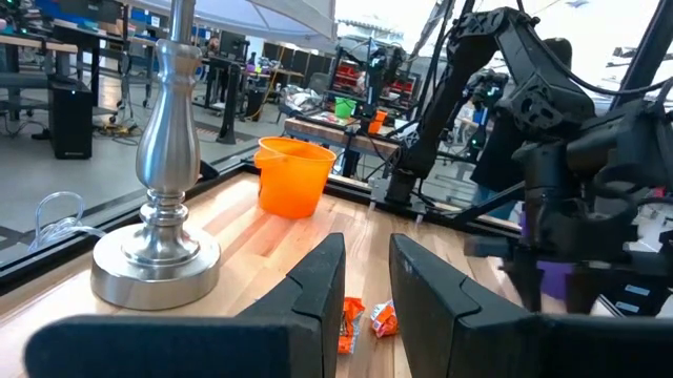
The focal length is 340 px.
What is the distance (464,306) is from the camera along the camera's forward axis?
0.063 m

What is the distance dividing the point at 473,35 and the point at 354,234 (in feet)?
1.289

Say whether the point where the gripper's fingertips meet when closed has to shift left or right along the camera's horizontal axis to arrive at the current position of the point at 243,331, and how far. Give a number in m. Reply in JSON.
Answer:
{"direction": "left", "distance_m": 0.020}

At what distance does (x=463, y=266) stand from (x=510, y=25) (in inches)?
15.37

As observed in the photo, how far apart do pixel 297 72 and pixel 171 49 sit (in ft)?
17.420

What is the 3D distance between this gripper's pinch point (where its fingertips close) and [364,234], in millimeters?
536

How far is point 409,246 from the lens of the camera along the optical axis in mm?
93

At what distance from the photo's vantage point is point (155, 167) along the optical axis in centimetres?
32.9

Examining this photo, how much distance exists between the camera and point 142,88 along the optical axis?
5.632 metres

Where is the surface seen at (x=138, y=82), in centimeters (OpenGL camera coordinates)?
(-293.8, 160.6, -494.1)

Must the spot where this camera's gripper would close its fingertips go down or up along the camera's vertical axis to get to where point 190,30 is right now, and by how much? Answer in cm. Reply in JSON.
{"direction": "up", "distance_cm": 16.9}

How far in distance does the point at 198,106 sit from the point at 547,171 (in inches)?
244.98

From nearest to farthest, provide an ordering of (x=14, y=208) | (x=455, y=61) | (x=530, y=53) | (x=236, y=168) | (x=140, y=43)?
(x=530, y=53) < (x=455, y=61) < (x=236, y=168) < (x=14, y=208) < (x=140, y=43)

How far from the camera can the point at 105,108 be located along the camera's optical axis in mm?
4024

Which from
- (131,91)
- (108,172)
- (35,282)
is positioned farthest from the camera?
(131,91)

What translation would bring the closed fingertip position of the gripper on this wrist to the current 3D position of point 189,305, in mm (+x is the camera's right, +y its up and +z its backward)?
(-166, -99, -244)

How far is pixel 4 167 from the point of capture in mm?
2604

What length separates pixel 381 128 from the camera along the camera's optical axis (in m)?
2.327

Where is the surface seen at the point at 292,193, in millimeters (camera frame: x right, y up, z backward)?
(-84, -3, -620)

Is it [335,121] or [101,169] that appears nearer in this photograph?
[335,121]

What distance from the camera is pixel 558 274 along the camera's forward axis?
21.44 inches

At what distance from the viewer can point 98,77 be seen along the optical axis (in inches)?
141.08

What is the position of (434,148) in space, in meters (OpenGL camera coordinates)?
(0.202, 0.092, -0.719)

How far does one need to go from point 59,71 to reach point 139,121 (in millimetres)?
1163

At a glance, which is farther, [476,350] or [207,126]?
[207,126]

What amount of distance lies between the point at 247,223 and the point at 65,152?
10.988 ft

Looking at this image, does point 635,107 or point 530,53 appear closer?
point 635,107
